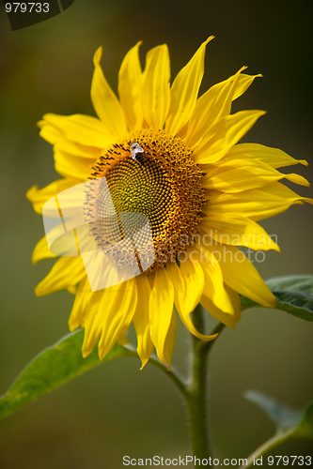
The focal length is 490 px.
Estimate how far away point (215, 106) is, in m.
0.277
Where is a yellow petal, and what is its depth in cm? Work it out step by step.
Pixel: (243, 175)
Edges: (205, 175), (305, 179)
Apparent size = sqrt((305 - 205)^2 + (179 - 175)^2) = 100 px
Actual size: about 5.6 cm
Distance = focal length * actual size / apparent size = 490 * 5.6 / 100 = 27.4 cm
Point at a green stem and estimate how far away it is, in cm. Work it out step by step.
Pixel: (198, 392)
Edges: (198, 306), (198, 458)
Apparent size = 458 - 306 = 152 px
Actual size: about 9.7 cm
Distance = focal length * actual size / apparent size = 490 * 9.7 / 152 = 31.3 cm
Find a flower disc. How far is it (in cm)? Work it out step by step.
Pixel: (149, 194)
Edges: (148, 269), (149, 130)
Apparent size = sqrt((149 - 148)^2 + (269 - 130)^2) = 139 px
Actual size: about 8.4 cm
Distance = focal length * actual size / apparent size = 490 * 8.4 / 139 = 29.6 cm
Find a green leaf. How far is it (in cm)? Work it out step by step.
Pixel: (289, 295)
Edges: (242, 296), (312, 295)
Apparent size = sqrt((312 - 242)^2 + (296 - 295)^2) = 70 px
Actual size: about 4.1 cm
Distance = focal length * actual size / apparent size = 490 * 4.1 / 70 = 28.7 cm
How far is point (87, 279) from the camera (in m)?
0.311
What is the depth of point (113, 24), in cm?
40.2
